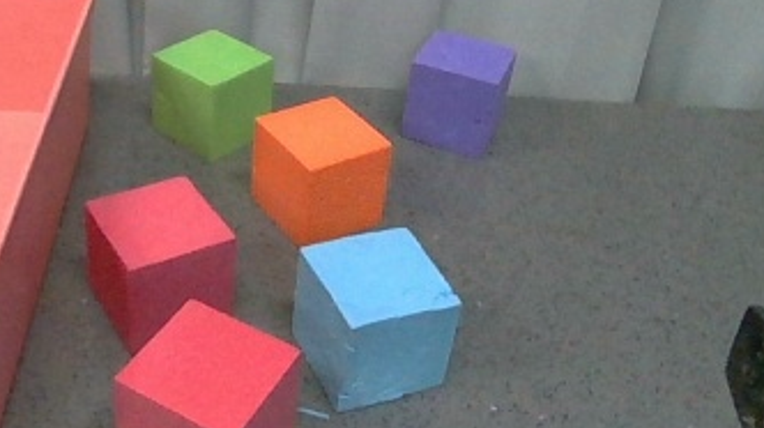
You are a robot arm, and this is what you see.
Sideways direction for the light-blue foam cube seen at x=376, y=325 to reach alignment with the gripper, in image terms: left.
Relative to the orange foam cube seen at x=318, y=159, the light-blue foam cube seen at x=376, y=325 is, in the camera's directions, 19 mm to the right, 77 mm down and 107 mm back.
